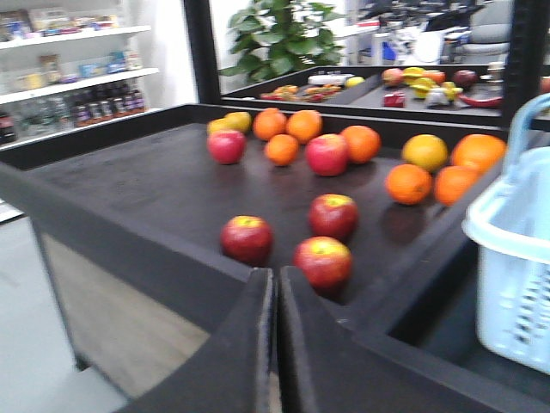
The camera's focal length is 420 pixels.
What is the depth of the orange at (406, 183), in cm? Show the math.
Actual size: about 7.4 cm
Endpoints: (389, 174), (428, 194)
Size in the image = sqrt((428 - 389)^2 + (194 - 174)^2) = 44 px
Distance from the camera = focal length * actual size / size in the image = 420 * 7.4 / 44 = 70.6 cm
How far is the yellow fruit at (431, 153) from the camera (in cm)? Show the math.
Actual size: about 8.6 cm
Endpoints: (406, 142), (446, 160)
Size in the image = sqrt((446 - 406)^2 + (160 - 142)^2) = 44 px
Distance from the camera = focal length * actual size / size in the image = 420 * 8.6 / 44 = 82.1 cm
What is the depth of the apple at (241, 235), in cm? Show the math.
Actual size: about 7.4 cm
Endpoints: (222, 228), (270, 247)
Size in the image = sqrt((270 - 222)^2 + (247 - 228)^2) = 52 px
Distance from the camera = focal length * actual size / size in the image = 420 * 7.4 / 52 = 59.8 cm
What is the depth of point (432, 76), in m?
1.619
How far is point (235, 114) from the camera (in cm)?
133.6
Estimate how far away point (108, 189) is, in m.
0.998
